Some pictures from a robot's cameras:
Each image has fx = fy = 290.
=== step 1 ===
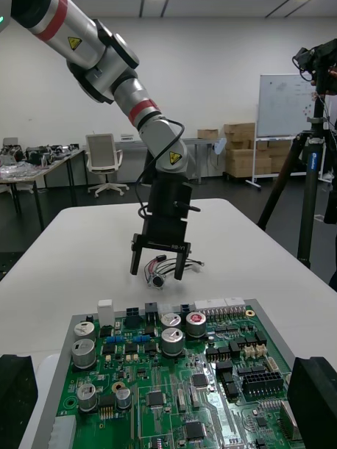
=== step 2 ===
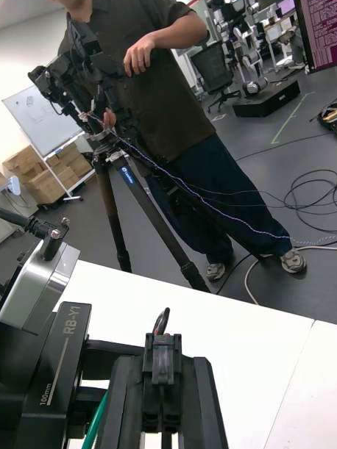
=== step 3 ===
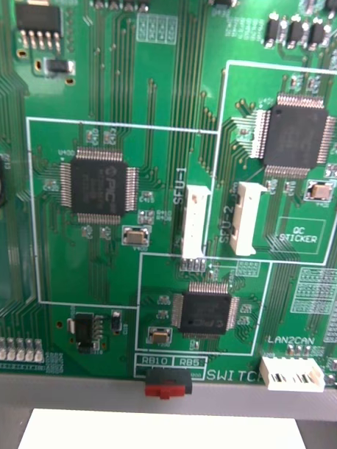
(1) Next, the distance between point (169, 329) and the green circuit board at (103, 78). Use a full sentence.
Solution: Between point (169, 329) and the green circuit board at (103, 78), the distance is 0.05 metres.
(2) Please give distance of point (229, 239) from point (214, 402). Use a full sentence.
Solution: As the crow flies, point (229, 239) to point (214, 402) is 0.04 metres.
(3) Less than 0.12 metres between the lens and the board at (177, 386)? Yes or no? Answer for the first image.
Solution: No.
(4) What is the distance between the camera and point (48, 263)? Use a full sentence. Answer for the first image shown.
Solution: Point (48, 263) lies at roughly 0.74 metres from the camera.
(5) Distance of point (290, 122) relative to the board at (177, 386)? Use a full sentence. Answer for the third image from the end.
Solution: Between the board at (177, 386) and point (290, 122), the distance is 4.81 metres.
